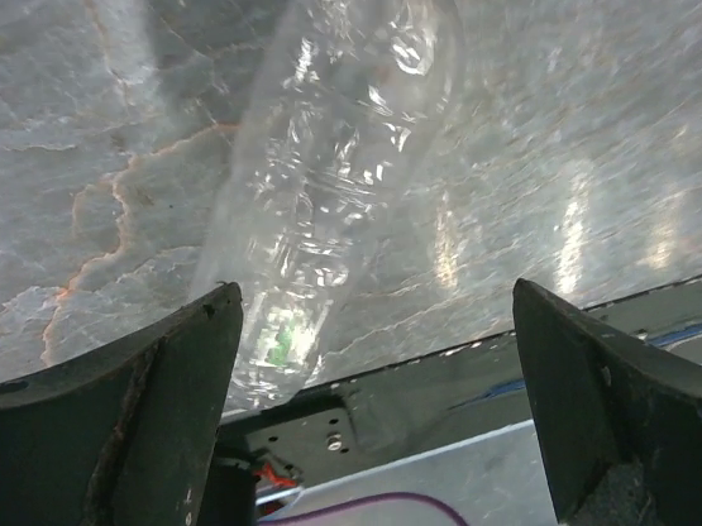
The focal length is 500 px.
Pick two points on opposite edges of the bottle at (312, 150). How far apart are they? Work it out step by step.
Actual size: about 7.8 cm
Edges: (242, 120), (403, 189)
Apparent size = sqrt((403 - 242)^2 + (189 - 120)^2) = 175 px
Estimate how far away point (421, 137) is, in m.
0.22
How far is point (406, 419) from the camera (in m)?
0.35
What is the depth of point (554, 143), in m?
0.24
